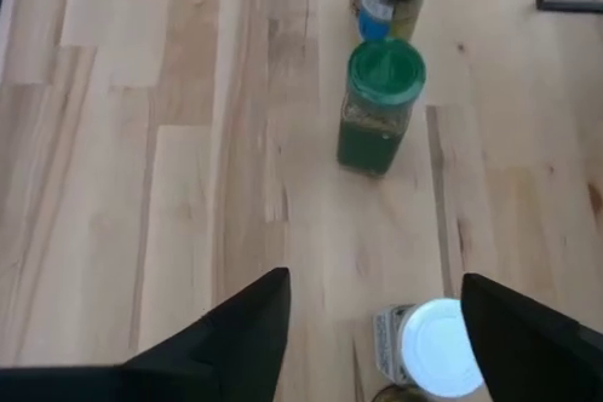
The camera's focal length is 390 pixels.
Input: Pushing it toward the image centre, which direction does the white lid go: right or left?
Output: Left.
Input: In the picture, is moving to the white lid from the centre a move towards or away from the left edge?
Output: Away from.
